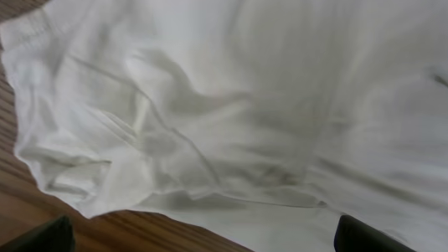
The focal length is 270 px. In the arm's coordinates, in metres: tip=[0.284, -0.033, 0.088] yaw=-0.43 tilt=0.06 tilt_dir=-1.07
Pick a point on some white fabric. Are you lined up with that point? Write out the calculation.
White fabric: at (245, 107)
Where the gripper would land: (197, 112)
Error right in the picture ≈ 0.032 m
Error up in the picture ≈ 0.004 m
Picture right, in the arm's axes = (cos(yaw), sin(yaw)) = (cos(-0.43), sin(-0.43)) = (0.909, -0.417)
Picture up, in the arm's axes = (-sin(yaw), cos(yaw)) = (0.417, 0.909)
Move = error right × picture right + error up × picture up = 0.032 × (0.909, -0.417) + 0.004 × (0.417, 0.909) = (0.031, -0.010) m
Target = tip + move = (0.284, -0.033) + (0.031, -0.010) = (0.315, -0.043) m
Length of the move = √(0.031² + (-0.010)²) = 0.033 m
Lined up (within 0.02 m)? 0.033 ≥ 0.02, so no
